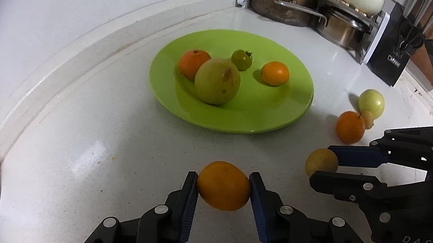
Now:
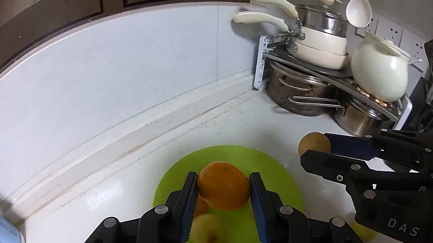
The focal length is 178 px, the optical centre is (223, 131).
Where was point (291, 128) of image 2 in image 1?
[278, 30]
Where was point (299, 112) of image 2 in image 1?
[283, 21]
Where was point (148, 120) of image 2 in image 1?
[139, 18]
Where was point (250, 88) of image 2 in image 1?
[234, 4]
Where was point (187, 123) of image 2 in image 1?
[176, 25]
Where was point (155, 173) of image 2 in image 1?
[148, 59]
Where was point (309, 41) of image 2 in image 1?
out of view
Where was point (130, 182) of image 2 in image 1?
[120, 72]
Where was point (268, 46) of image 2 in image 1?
out of view
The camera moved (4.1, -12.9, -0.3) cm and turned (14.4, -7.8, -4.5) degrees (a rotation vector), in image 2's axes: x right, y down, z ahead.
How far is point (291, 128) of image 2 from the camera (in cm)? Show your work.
In image 1: (278, 30)
Lens distortion: too large to triangulate
Estimated depth ≈ 39.0 cm
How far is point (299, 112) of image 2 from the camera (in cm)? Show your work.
In image 1: (283, 21)
Lens distortion: too large to triangulate
Estimated depth ≈ 42.4 cm
